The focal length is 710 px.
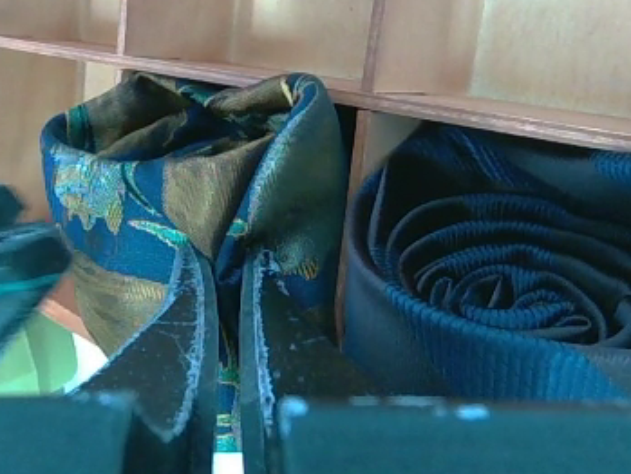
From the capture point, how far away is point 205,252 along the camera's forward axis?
13.4cm

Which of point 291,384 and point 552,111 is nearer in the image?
point 291,384

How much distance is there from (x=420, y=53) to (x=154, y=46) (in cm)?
8.4

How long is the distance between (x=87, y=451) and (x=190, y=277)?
0.08 m

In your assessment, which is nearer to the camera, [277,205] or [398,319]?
[398,319]

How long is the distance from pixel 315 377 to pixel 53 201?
104 millimetres

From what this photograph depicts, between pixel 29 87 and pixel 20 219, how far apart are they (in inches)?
4.68

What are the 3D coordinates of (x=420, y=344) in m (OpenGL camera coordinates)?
(0.015, -0.016, -0.111)

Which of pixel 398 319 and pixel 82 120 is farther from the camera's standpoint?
pixel 82 120

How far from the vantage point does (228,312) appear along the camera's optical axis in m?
0.13

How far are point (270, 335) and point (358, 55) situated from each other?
121 millimetres

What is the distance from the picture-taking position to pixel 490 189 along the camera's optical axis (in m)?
0.16

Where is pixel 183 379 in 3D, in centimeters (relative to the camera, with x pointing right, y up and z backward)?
(-1.5, -1.6, -8.2)

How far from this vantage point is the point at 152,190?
0.14 meters

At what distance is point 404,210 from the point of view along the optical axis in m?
0.15

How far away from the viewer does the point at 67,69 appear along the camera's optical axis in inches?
10.70

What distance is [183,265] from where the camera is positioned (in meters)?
0.13

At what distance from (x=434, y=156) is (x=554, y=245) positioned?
30mm

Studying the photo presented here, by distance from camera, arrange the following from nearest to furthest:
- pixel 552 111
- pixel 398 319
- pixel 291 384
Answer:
pixel 291 384 < pixel 398 319 < pixel 552 111

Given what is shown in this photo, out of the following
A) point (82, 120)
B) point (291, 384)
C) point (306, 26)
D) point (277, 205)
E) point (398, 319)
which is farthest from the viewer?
point (306, 26)

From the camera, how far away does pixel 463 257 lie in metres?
0.15

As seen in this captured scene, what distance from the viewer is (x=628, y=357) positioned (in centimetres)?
10.2

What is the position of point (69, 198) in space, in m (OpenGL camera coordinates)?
(-0.056, 0.009, -0.156)
